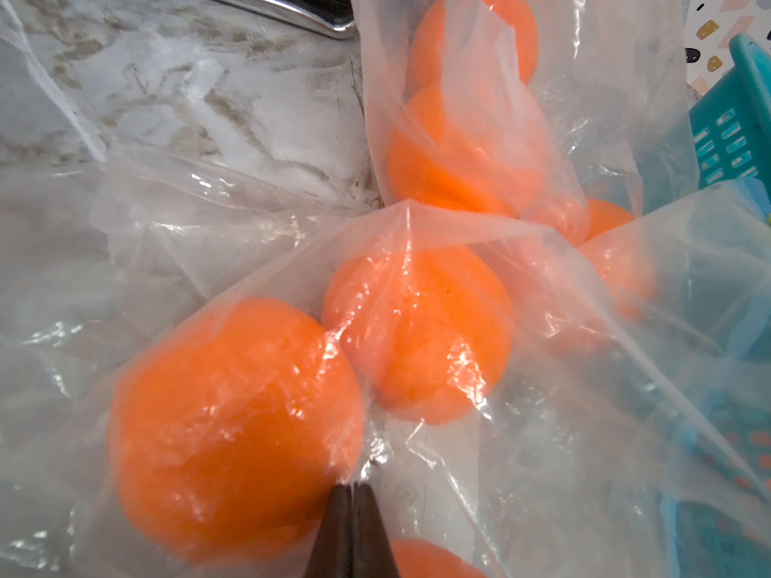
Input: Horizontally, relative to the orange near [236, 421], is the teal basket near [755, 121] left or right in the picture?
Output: right
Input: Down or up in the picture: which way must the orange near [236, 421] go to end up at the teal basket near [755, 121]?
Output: up
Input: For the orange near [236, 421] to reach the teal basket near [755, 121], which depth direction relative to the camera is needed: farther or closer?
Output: farther
